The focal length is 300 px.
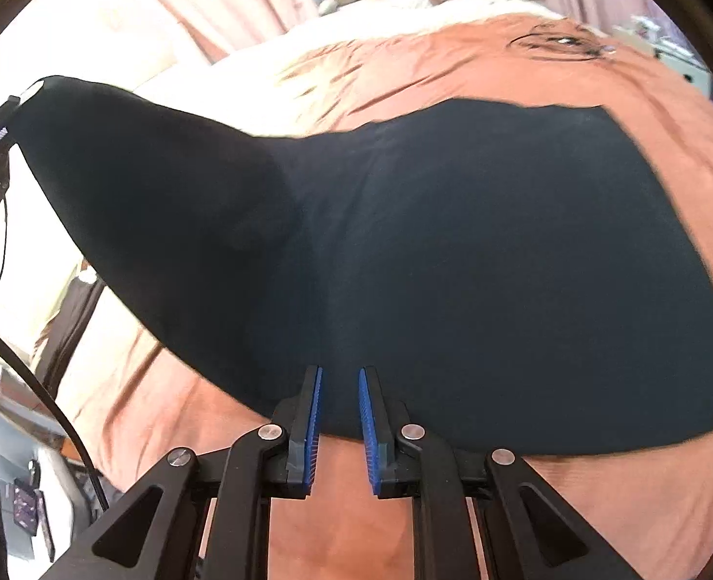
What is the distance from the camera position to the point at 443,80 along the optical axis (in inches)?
14.99

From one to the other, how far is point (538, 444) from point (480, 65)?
527 mm

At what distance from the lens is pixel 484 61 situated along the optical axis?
38.0cm

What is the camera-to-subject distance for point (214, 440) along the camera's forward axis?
0.216m

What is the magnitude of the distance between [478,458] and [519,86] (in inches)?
17.53

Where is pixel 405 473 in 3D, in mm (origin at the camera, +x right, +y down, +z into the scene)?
(13, 45, 65)

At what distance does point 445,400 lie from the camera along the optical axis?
165mm

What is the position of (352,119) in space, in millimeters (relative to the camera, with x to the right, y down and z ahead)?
(-3, -251, 403)

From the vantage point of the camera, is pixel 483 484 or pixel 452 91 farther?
pixel 452 91

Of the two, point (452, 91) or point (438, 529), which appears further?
point (452, 91)

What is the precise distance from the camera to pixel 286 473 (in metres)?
0.064

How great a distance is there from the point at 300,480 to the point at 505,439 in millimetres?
131

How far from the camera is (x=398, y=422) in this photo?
82 mm

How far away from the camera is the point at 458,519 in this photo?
46 mm

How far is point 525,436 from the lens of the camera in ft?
0.453

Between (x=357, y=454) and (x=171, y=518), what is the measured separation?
149 mm
